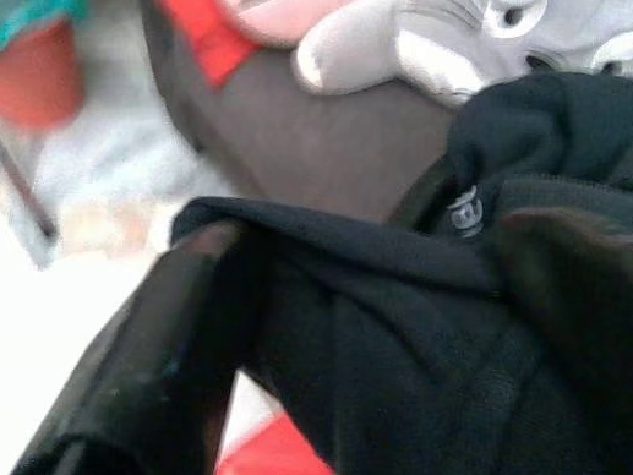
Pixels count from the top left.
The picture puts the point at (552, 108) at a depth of 6.0 inches.
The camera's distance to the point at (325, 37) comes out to 23.7 inches.
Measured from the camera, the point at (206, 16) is 25.7 inches away.
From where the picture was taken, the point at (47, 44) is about 38.0 inches away.
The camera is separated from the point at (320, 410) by 3.7 inches.
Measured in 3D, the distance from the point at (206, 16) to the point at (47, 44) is 19.7 inches.
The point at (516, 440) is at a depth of 3.1 inches.
